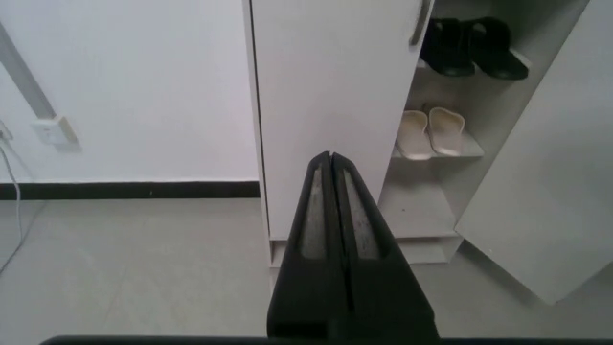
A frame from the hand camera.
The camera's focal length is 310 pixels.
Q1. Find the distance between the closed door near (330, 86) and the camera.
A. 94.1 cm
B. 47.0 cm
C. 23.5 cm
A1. B.

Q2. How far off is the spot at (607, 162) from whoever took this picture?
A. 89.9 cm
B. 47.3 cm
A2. B.

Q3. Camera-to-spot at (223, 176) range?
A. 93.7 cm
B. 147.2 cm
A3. A.

